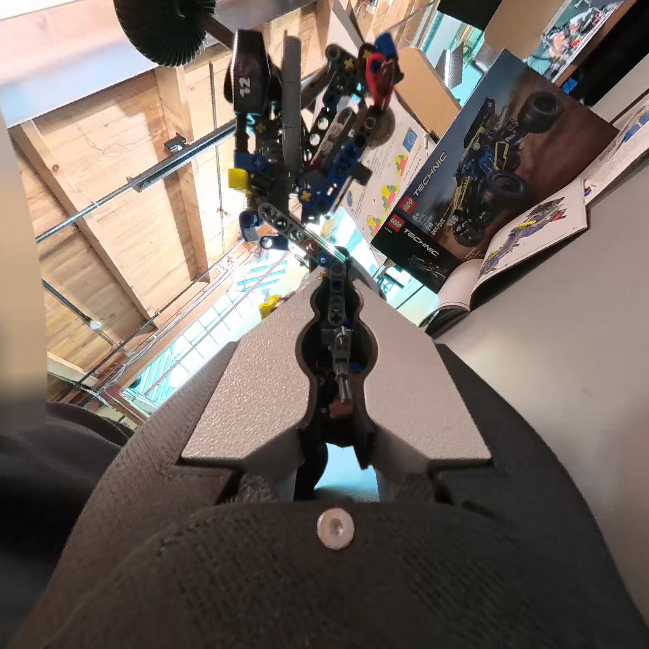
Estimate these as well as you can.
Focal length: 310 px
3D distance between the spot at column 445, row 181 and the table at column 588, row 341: 281 mm
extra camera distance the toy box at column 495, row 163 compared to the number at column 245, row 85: 222 mm
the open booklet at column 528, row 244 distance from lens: 278 mm
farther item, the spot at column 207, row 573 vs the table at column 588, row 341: the table at column 588, row 341
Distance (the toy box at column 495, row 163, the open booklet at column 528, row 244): 121 mm
